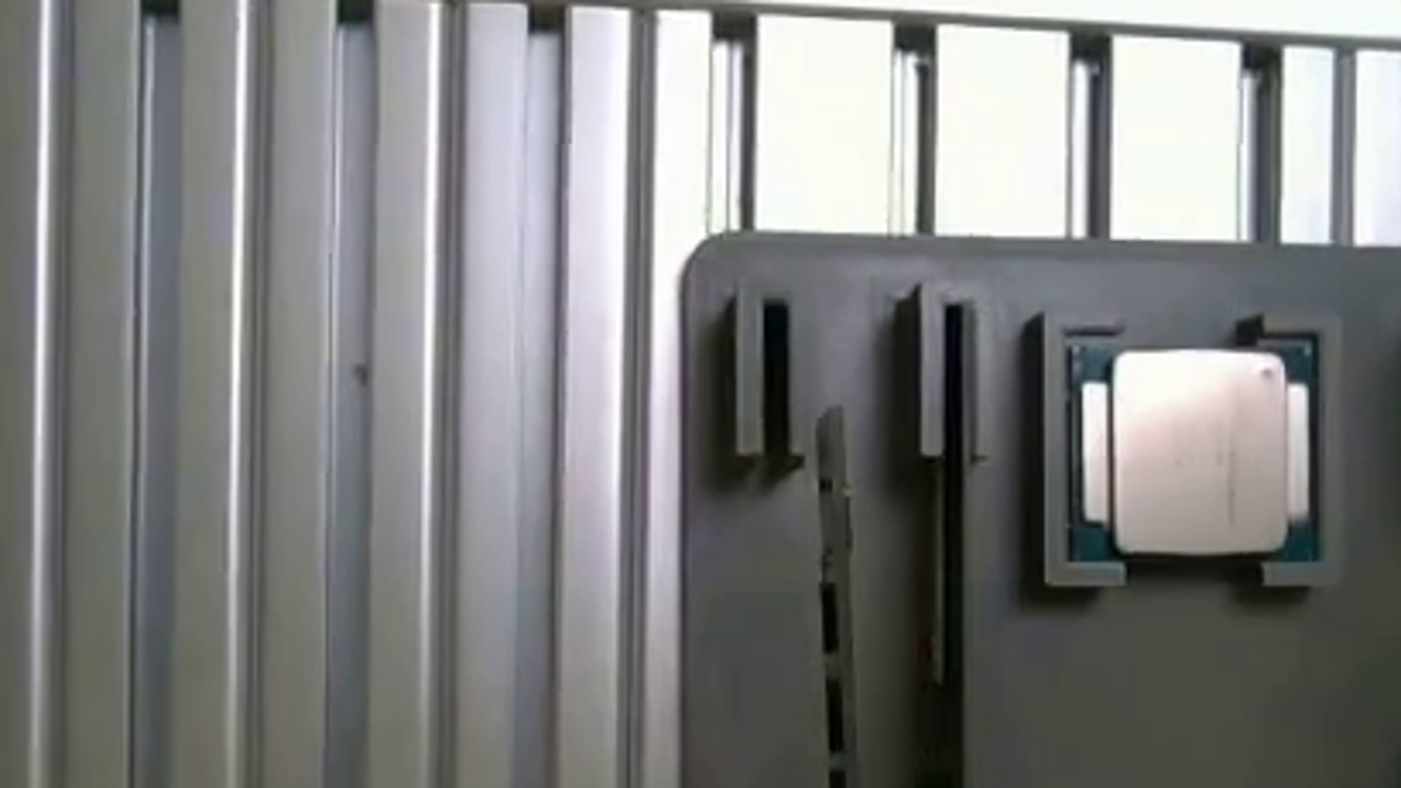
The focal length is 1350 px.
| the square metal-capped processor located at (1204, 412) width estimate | 3.8 centimeters |
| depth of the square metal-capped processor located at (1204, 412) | 27.7 centimeters |
